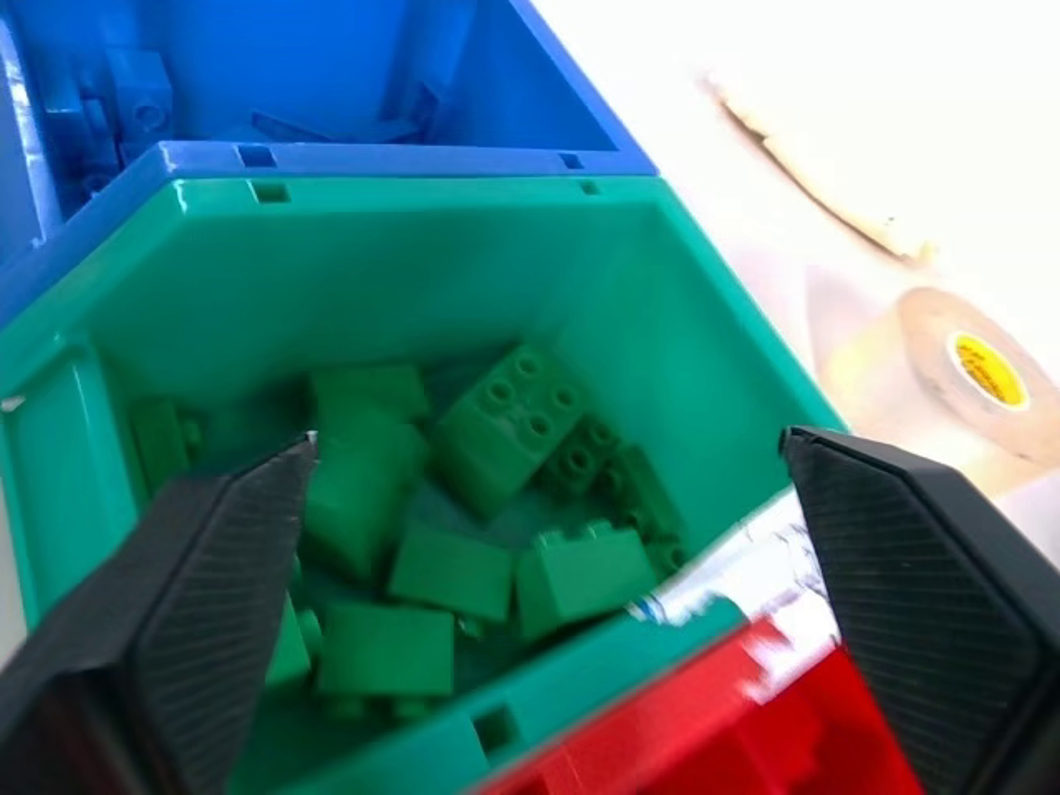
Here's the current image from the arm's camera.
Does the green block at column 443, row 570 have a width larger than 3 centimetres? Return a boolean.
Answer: False
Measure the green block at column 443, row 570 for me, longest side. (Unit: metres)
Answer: 0.032
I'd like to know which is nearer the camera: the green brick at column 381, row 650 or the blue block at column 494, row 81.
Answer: green brick
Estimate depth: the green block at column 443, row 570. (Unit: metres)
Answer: 0.168
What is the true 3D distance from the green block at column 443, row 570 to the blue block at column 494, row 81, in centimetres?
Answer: 17.9
